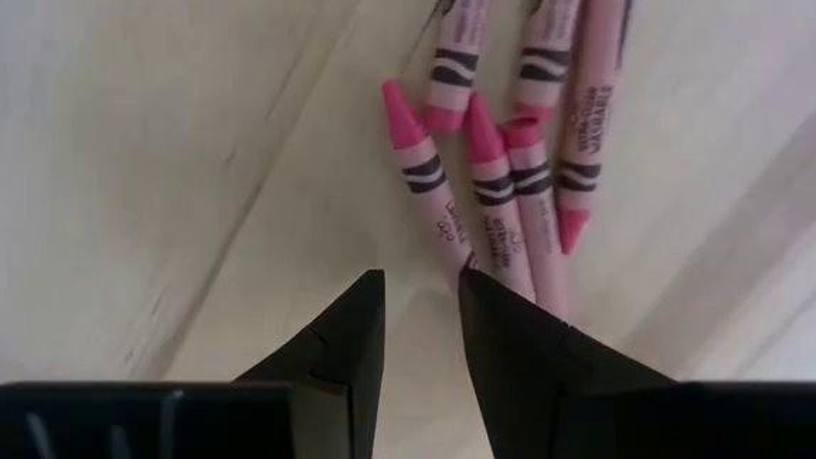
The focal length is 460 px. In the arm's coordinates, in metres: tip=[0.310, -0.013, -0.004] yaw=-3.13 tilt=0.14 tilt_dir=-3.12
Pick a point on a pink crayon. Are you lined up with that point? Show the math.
Pink crayon: pixel (451, 91)
Spot straight below the gripper: (421, 272)
Error right in the image ≈ 0.004 m
Error up in the image ≈ 0.045 m
Image right, in the arm's axes = (cos(yaw), sin(yaw)) = (cos(-3.13), sin(-3.13)) = (-1.000, -0.012)
Image up, in the arm's axes = (-sin(yaw), cos(yaw)) = (0.012, -1.000)
Move = error right · image right + error up · image up = 0.004 · (-1.000, -0.012) + 0.045 · (0.012, -1.000) = (-0.003, -0.045) m
Target = tip + move = (0.310, -0.013) + (-0.003, -0.045) = (0.307, -0.058) m
Length of the move = √((-0.003)² + (-0.045)²) = 0.045 m
Lined up (within 0.02 m)? 0.045 ≥ 0.02, so no
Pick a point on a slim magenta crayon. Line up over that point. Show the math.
Slim magenta crayon: pixel (492, 180)
Spot straight below the gripper: (421, 272)
Error right in the image ≈ 0.013 m
Error up in the image ≈ 0.026 m
Image right, in the arm's axes = (cos(yaw), sin(yaw)) = (cos(-3.13), sin(-3.13)) = (-1.000, -0.012)
Image up, in the arm's axes = (-sin(yaw), cos(yaw)) = (0.012, -1.000)
Move = error right · image right + error up · image up = 0.013 · (-1.000, -0.012) + 0.026 · (0.012, -1.000) = (-0.013, -0.026) m
Target = tip + move = (0.310, -0.013) + (-0.013, -0.026) = (0.297, -0.039) m
Length of the move = √((-0.013)² + (-0.026)²) = 0.029 m
Lined up already (within 0.02 m)? 0.029 ≥ 0.02, so no
